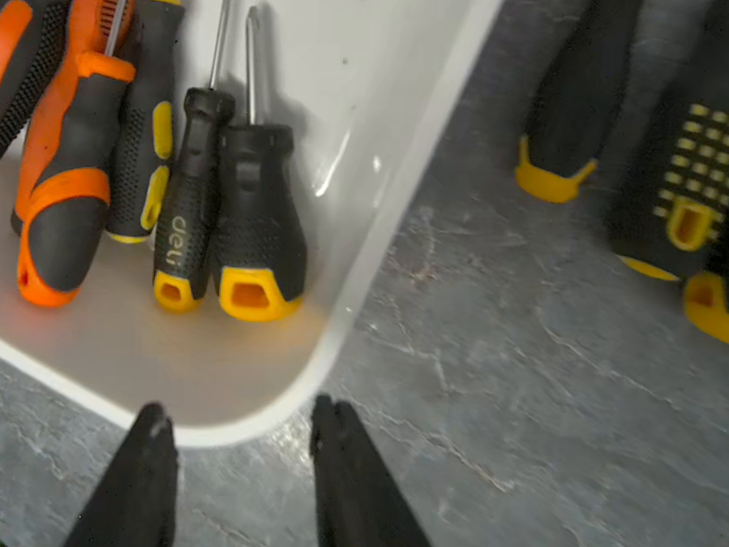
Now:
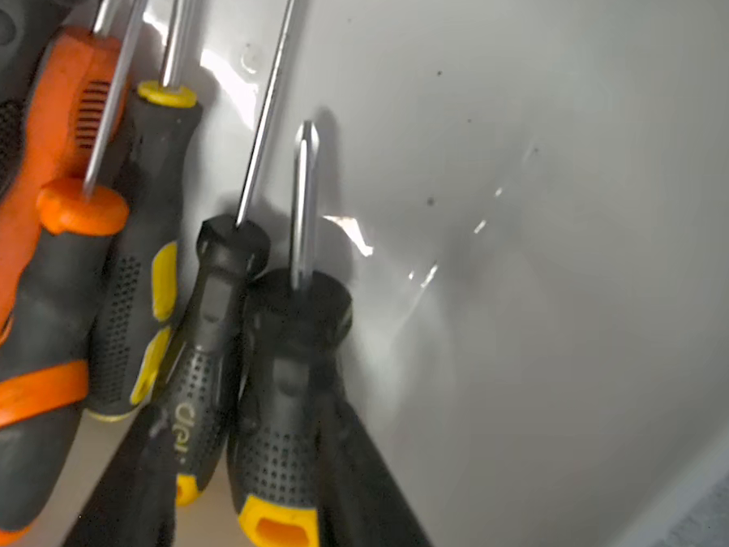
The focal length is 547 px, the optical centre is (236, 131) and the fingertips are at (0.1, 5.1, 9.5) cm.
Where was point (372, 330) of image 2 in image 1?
[314, 171]
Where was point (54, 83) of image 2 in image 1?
out of view
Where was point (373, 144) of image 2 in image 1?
[300, 22]
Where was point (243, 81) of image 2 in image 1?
out of view
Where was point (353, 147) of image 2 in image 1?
[287, 27]
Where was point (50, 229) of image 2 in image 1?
[84, 75]
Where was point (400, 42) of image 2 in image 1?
out of view
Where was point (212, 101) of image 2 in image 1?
[190, 7]
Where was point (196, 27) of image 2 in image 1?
out of view
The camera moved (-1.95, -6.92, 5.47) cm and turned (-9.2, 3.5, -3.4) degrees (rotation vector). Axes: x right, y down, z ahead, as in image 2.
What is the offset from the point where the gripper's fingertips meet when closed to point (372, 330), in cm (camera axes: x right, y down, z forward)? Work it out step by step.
In image 1: (314, 171)
Lens distortion: small
With the camera's turn undone = (314, 171) rotated by (9.2, -3.5, 3.4) degrees = (280, 87)
Shift in y = 87 − 330 = -243 px
Pixels from centre = 87 − 131 = -44 px
Depth = (focal length × move down − pixels from centre × move ahead) ÷ shift = (547 × (-6.92) − (-44) × 5.47) ÷ (-243) = (-3785.24 − (-240.68)) ÷ (-243) = -3544.56 ÷ (-243) = 14.6 cm
Right of the camera ≈ 3.6 cm
Down from the camera ≈ 5.0 cm
From the fingertips = (right, down, depth) − fingertips = (3.6, 5.0, 14.6) − (0.1, 5.1, 9.5) = (3.5, -0.1, 5.1) cm
Would the fingertips close on that exact spot? no
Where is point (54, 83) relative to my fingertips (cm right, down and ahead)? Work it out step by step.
In image 1: out of view, so can't triangulate
Depth ≈ 12.1 cm
Right of the camera = (x − centre x) × depth ÷ focal length = (54 − 236) × 12.1 ÷ 547 = -4.0 cm
Down from the camera = (y − centre y) × depth ÷ focal length = (83 − 131) × 12.1 ÷ 547 = -1.1 cm
From the fingertips = (right, down, depth) − fingertips = (-4.0, -1.1, 12.1) − (0.1, 5.1, 9.5) = (-4.1, -6.2, 2.6) cm
Would the fingertips close on that exact spot? no
